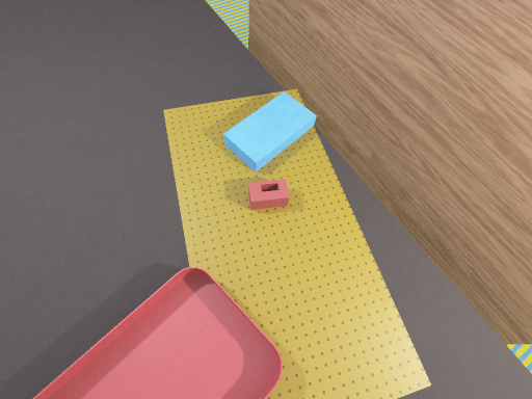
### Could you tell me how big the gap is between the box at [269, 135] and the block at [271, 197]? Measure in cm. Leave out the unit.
3.7

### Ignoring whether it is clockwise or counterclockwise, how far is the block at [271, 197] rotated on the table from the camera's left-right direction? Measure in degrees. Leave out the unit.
9

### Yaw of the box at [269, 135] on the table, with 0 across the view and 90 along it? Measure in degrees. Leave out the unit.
45

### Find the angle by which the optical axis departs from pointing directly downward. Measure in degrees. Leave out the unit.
27

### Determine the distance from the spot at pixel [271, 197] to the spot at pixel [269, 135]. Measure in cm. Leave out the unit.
12.7

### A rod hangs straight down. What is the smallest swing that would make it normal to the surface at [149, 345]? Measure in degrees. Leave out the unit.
0

